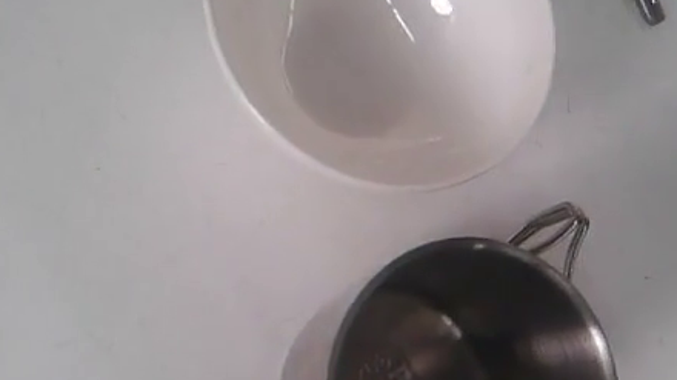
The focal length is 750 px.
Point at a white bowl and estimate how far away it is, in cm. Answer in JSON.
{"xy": [386, 39], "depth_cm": 28.0}
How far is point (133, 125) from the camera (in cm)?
25.2
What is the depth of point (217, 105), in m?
0.26
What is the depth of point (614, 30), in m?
0.33
